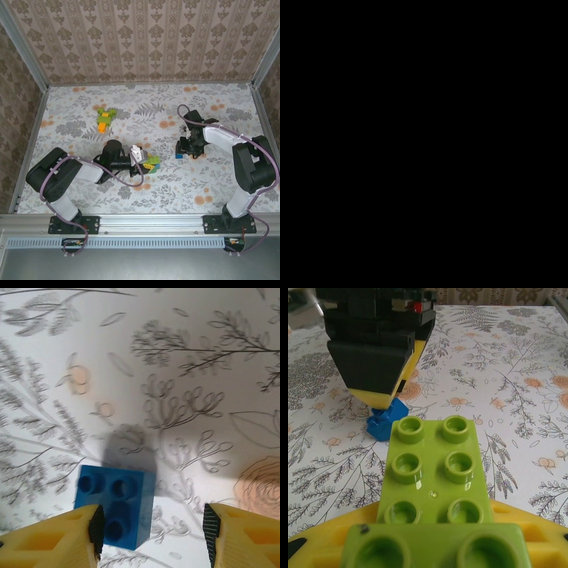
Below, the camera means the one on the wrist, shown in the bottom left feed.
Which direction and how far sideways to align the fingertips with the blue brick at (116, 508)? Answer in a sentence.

The lateral offset of the blue brick at (116, 508) from the gripper fingertips is 0.7 inches to the left.

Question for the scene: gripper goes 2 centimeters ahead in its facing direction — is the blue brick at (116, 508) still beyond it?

no

